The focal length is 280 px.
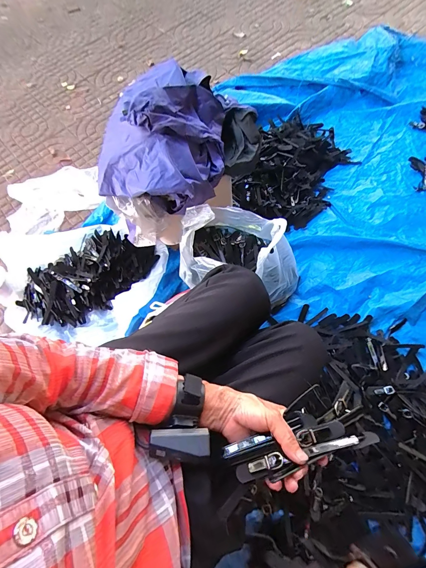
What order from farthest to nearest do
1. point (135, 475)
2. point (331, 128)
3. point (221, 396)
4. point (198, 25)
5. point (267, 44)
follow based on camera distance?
point (198, 25)
point (267, 44)
point (331, 128)
point (221, 396)
point (135, 475)

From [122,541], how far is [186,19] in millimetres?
2384

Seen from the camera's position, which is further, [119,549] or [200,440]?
[200,440]

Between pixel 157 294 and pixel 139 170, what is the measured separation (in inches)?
14.61

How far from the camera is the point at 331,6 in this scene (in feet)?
5.474

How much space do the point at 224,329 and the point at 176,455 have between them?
0.619 ft

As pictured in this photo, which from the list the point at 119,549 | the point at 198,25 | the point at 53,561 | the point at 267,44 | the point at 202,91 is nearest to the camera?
the point at 53,561

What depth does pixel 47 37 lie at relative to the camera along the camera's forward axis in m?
1.542

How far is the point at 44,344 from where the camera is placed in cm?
30.2

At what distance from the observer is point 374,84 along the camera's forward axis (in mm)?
1220

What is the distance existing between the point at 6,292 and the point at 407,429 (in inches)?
45.86

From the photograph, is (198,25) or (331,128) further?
(198,25)

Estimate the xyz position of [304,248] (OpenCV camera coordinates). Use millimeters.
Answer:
(296, -114, 919)

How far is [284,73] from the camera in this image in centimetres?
133.5

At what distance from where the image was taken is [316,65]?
4.319ft

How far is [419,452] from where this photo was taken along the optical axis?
2.106ft

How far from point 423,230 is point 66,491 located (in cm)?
111.3

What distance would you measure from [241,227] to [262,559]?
0.769 metres

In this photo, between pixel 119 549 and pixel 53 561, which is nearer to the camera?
pixel 53 561

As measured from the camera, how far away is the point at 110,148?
0.685 meters

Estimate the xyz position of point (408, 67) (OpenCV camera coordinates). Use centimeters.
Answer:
(88.0, -97.7, 128.2)

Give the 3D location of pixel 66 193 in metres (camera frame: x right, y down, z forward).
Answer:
(-0.548, -0.341, 1.067)

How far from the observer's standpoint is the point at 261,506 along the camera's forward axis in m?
0.595
